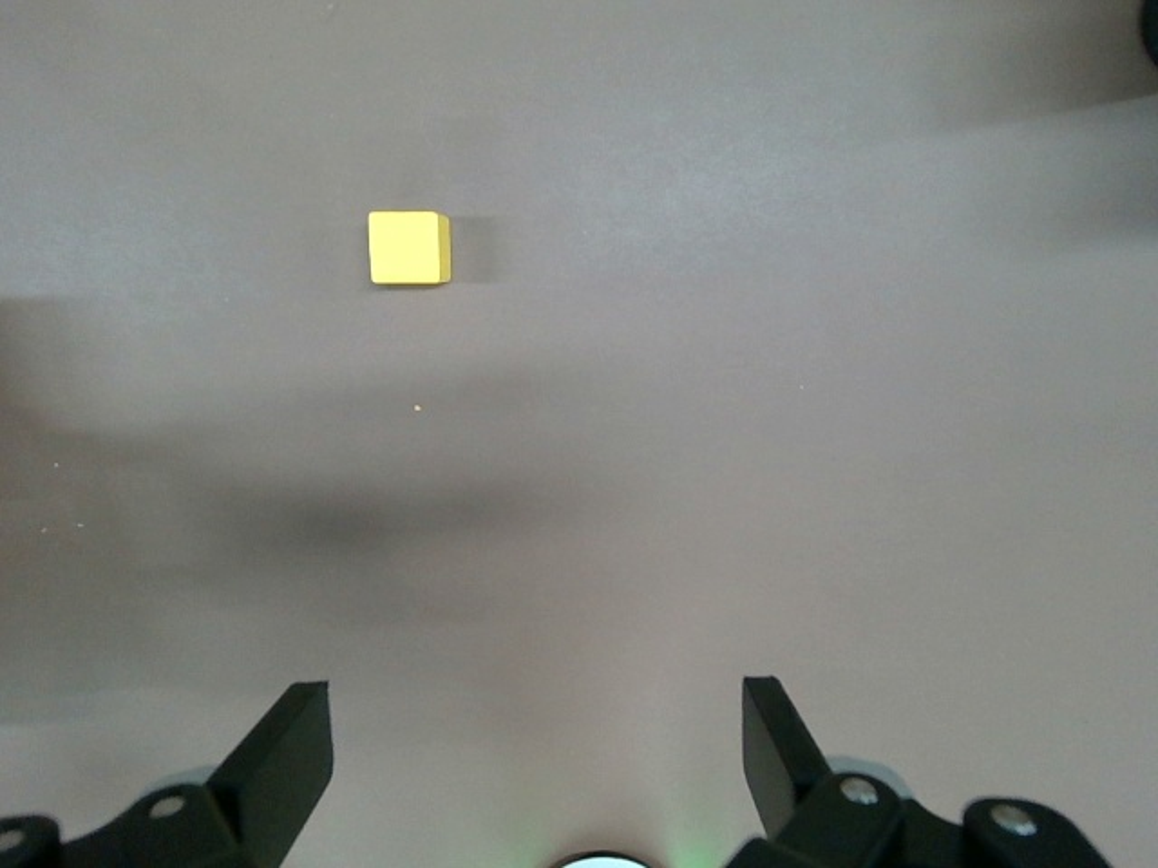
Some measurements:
the block measured width:
2in
sensor-to-block distance:
19in
